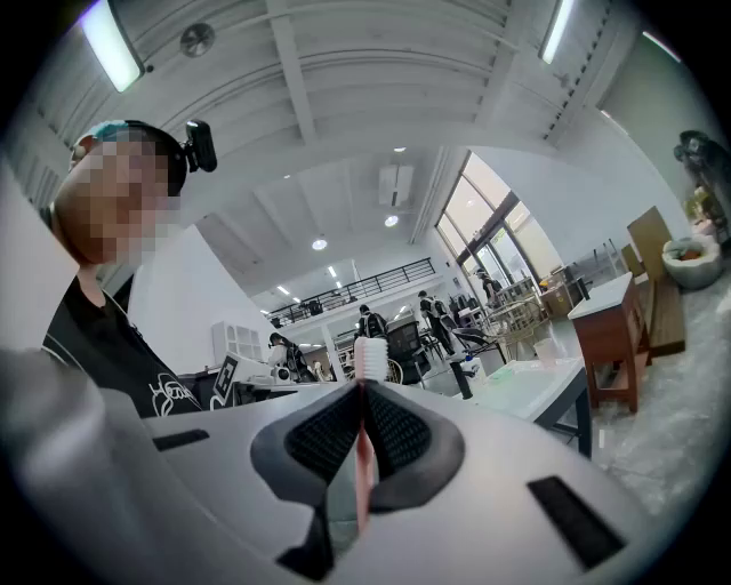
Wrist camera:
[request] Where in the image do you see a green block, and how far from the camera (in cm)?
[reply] Not visible
[request] Guess how far the surface at (523,281) is from the lens. Roughly is fine.
[reply] 251 centimeters
